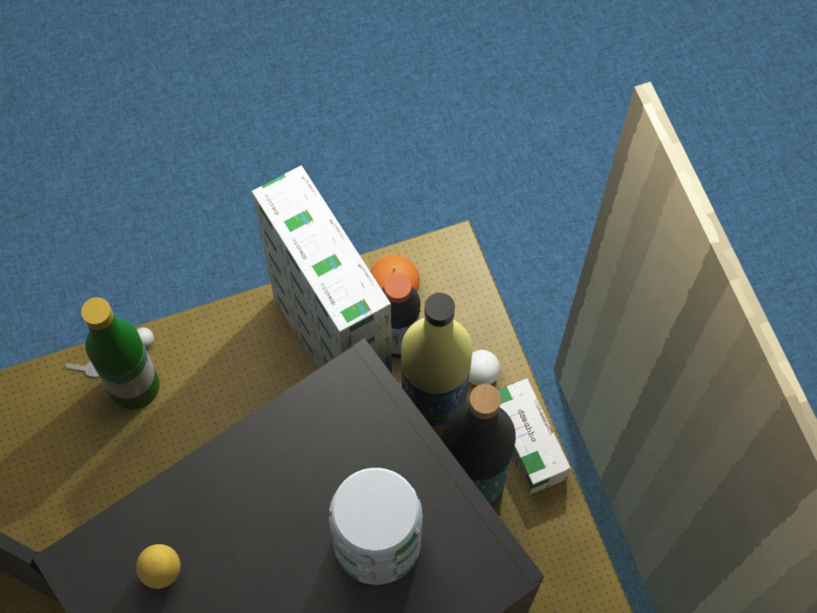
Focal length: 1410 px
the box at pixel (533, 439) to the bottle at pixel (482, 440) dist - 0.21 meters
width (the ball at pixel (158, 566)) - 0.04 meters
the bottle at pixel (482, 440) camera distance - 1.41 meters
